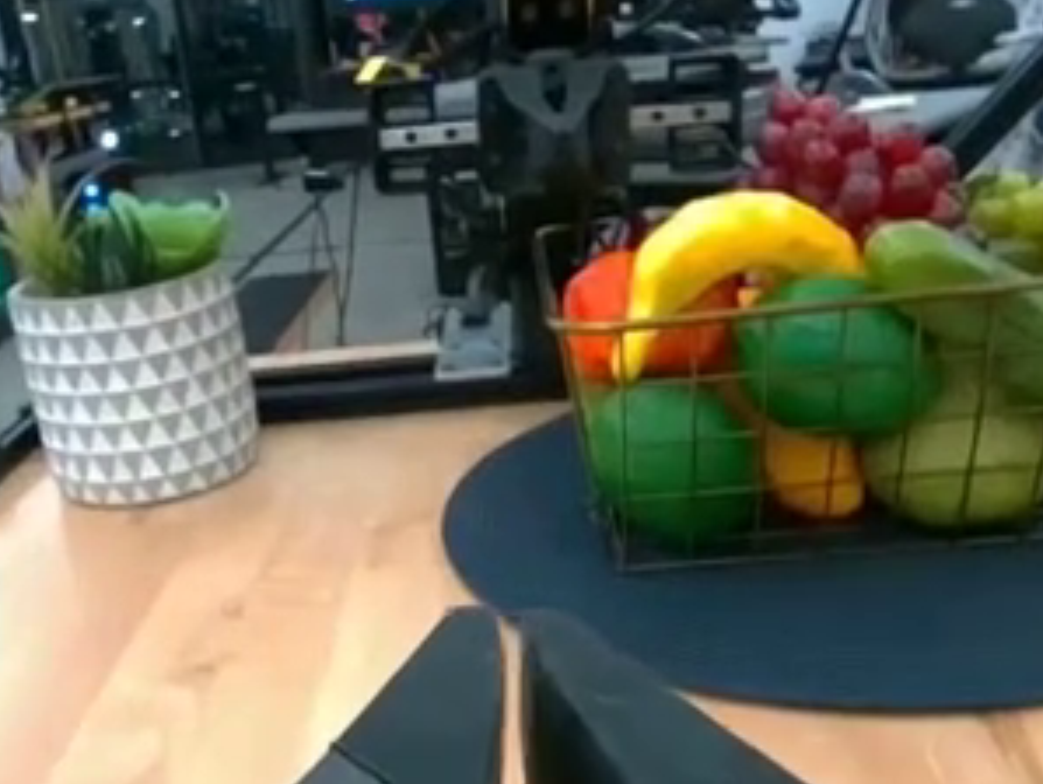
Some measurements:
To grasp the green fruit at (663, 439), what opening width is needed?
About 2.7 inches.
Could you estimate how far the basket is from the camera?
About 19.0 inches.
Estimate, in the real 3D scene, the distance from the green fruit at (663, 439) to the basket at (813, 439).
About 2.7 inches.
